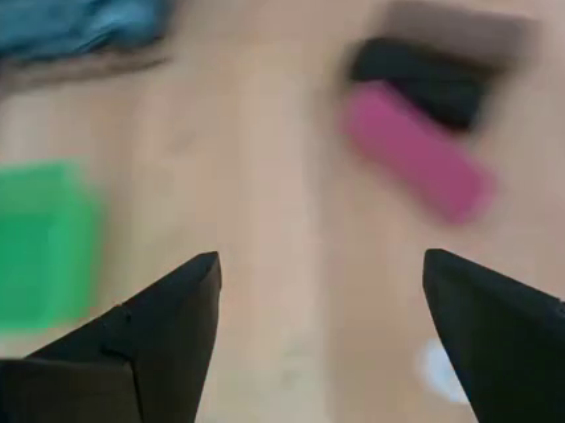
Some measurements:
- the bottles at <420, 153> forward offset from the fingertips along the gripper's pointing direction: 6.4 inches.
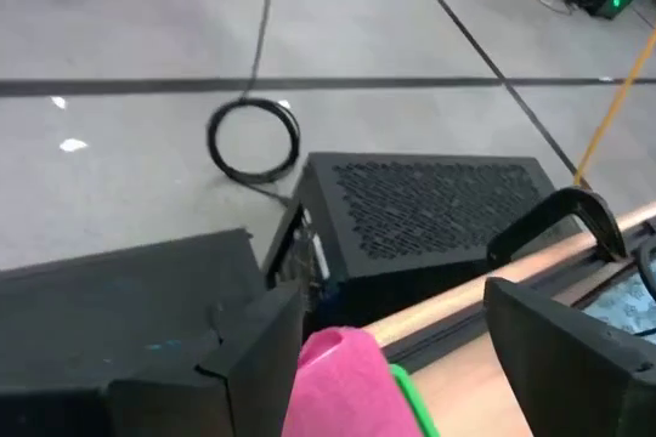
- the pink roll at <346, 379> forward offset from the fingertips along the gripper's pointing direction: 1.4 inches.
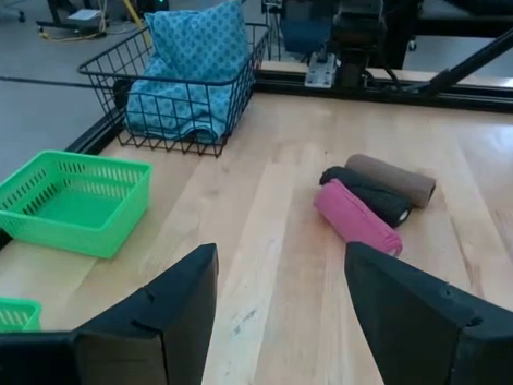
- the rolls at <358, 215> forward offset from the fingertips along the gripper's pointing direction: 9.2 inches.
